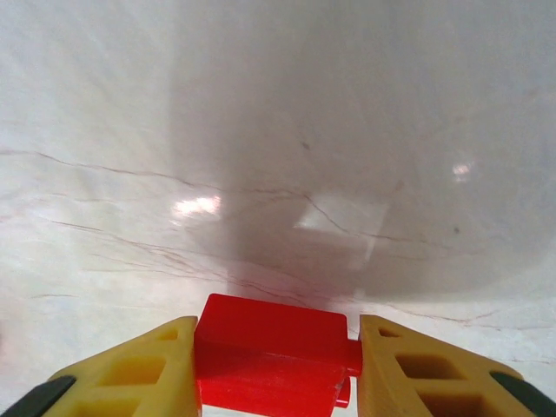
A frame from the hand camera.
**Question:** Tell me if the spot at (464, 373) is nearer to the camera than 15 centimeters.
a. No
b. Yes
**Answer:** b

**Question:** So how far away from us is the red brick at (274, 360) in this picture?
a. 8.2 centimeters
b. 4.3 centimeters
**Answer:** a

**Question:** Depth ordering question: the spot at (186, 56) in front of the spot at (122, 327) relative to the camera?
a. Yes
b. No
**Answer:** a

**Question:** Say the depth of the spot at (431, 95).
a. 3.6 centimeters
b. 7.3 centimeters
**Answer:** b

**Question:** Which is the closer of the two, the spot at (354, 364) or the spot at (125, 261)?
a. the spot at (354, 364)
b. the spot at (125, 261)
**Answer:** a

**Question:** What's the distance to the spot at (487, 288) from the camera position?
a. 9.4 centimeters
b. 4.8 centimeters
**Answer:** a

